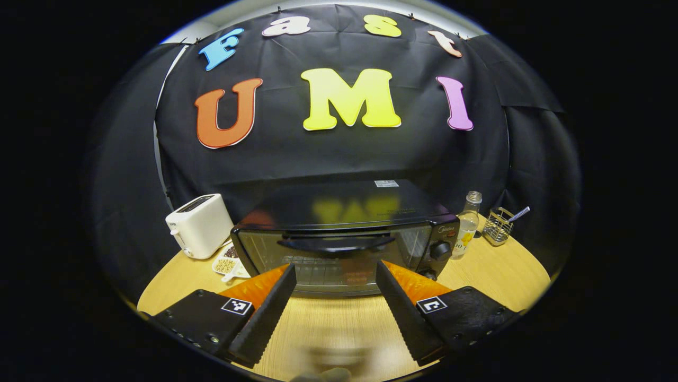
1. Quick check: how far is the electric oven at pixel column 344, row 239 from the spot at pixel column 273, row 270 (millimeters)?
88 mm
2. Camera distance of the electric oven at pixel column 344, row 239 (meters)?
0.184 m
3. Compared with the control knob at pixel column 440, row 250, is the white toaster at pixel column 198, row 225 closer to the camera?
nope
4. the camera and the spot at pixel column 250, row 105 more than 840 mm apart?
nope
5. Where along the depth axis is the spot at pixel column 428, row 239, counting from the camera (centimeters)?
18.7 cm
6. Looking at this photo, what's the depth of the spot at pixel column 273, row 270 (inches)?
4.9 in
